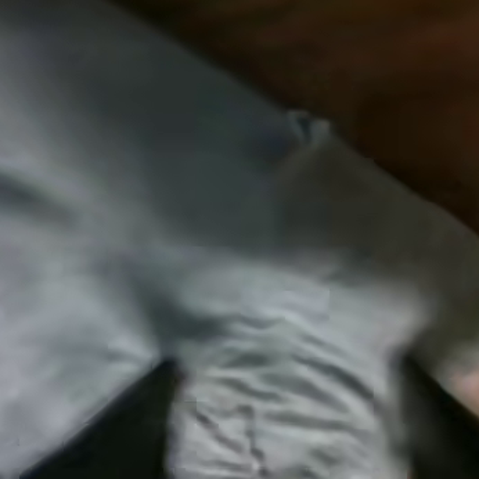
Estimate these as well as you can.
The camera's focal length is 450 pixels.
Q1. How far should the end effector advance along its axis to be level with the grey cloth at 108,220? [centimeters]
A1. 1.4

Q2. Which way is the grey cloth at 108,220 from the fingertips, left or right, and how far? [centimeters] Use signs: + is right.
A2. -3.6

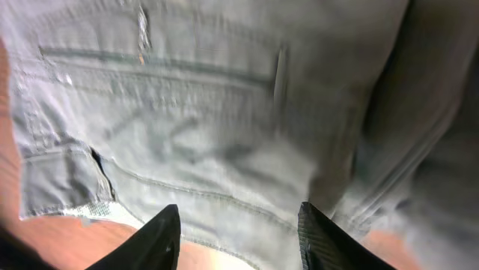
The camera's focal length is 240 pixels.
Q3. How far should the end effector advance along its axis to be level with the grey cloth at 191,101? [centimeters]
A3. 6.8

Q4. Which way is the grey cloth at 191,101 from the fingertips, left or right, and how far? [centimeters] Use signs: + is right.
A4. -2.7

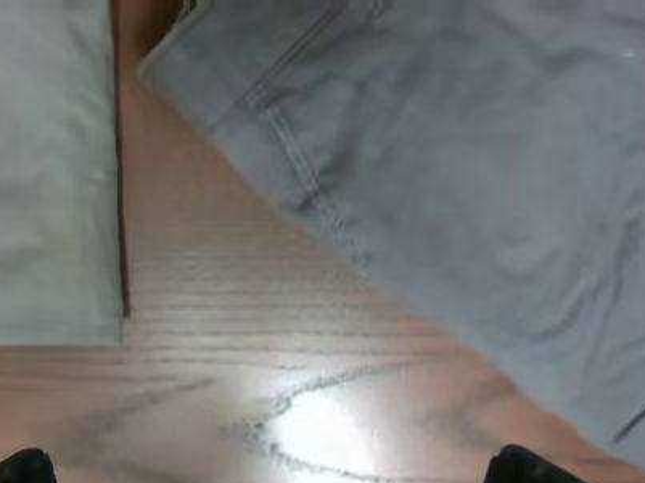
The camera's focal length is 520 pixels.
Q5. How far should the end effector advance along its axis to be level with the grey cloth at 520,147? [centimeters]
A5. 18.2

Q6. Which way is the grey cloth at 520,147 from the fingertips, left or right, and how far? [centimeters] Positive means right.
A6. +11.9

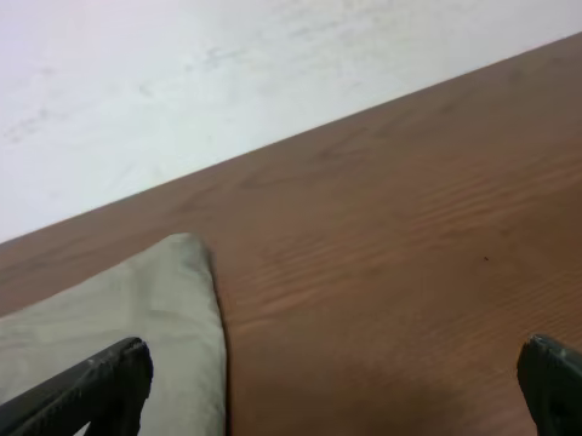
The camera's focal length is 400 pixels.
Q7. How far should the end effector advance along its axis to be level with the grey cloth at 148,300? [centimeters]
A7. 20.0

Q8. Which way is the grey cloth at 148,300 from the fingertips, left or right, and how far? [centimeters] Use signs: + is right.
A8. -16.1

